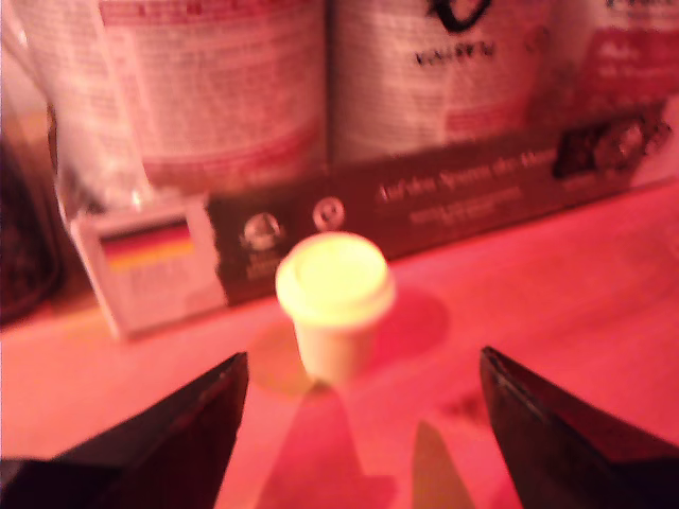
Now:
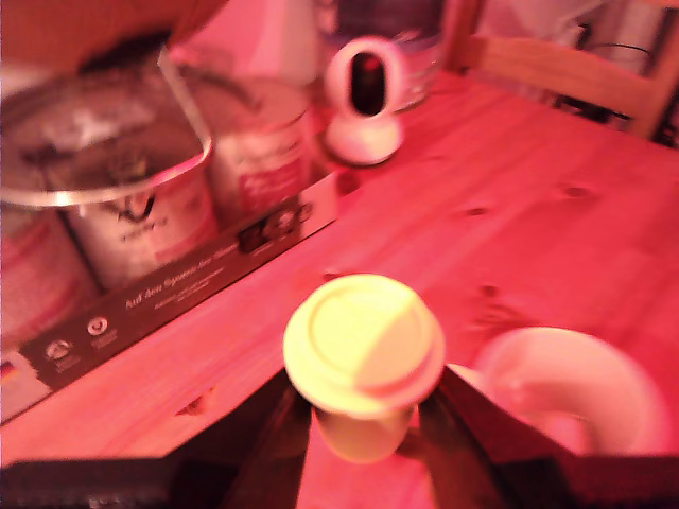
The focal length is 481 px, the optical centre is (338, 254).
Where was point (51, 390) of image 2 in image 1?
[227, 303]
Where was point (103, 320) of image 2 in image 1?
[338, 208]
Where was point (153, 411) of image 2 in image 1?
[394, 389]
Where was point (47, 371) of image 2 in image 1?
[233, 266]
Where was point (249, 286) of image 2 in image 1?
[547, 236]
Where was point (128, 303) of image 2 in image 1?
[382, 192]
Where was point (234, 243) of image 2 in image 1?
[553, 150]
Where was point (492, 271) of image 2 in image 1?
out of view
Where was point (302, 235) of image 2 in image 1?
[633, 182]
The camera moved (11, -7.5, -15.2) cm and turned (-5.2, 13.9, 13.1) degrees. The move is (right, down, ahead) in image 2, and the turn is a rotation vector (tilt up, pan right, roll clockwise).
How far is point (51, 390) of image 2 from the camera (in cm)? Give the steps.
Same point in image 1: (227, 303)
Lens distortion: small
With the camera's turn undone = (227, 303) rotated by (5.2, -13.9, -13.1) degrees = (107, 302)
Parallax in y = 302 - 390 = -88 px
Pixels from centre = 302 - 254 = 48 px
Depth = (focal length * move down - pixels from centre * move ahead) / parallax = (481 * (-7.5) - 48 * (-15.2)) / (-88) = (-3607.5 - (-729.6)) / (-88) = -2877.9 / (-88) = 32.7 cm
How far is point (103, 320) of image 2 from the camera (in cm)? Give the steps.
Same point in image 1: (338, 208)
Lens distortion: small
With the camera's turn undone = (338, 208) rotated by (5.2, -13.9, -13.1) degrees = (203, 176)
Parallax in y = 176 - 320 = -144 px
Pixels from centre = 176 - 254 = -78 px
Depth = (focal length * move down - pixels from centre * move ahead) / parallax = (481 * (-7.5) - (-78) * (-15.2)) / (-144) = (-3607.5 - 1185.6) / (-144) = -4793.1 / (-144) = 33.3 cm
